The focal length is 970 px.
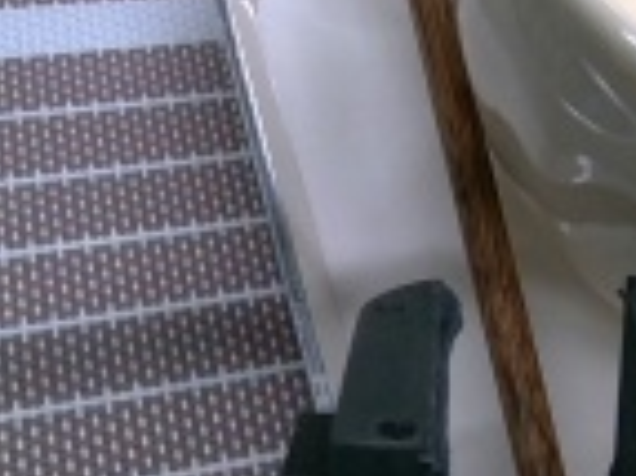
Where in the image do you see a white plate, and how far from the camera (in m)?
[340,60], 0.171 m

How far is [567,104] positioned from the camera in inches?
3.89

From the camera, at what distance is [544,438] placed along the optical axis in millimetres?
108

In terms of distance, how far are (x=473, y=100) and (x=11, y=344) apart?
0.237ft

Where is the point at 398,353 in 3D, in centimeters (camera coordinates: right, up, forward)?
(0.7, -1.1, 8.7)

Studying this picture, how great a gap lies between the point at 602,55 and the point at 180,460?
0.078 m

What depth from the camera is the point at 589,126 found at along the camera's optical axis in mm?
97

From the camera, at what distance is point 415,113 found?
166mm

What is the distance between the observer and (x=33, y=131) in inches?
6.24

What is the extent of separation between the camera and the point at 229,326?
0.142 meters

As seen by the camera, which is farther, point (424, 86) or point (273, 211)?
point (424, 86)

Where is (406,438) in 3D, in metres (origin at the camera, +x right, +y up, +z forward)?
(0.007, -0.016, 0.074)

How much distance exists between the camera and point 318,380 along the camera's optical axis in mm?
111

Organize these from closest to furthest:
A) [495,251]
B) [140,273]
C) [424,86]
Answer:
[495,251] → [140,273] → [424,86]

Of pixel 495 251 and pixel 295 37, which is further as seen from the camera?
pixel 295 37

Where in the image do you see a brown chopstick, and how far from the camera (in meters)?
[473,220], 0.126 meters

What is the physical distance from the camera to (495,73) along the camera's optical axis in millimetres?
113

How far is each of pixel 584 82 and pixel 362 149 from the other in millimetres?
71

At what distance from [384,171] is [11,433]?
2.70 inches
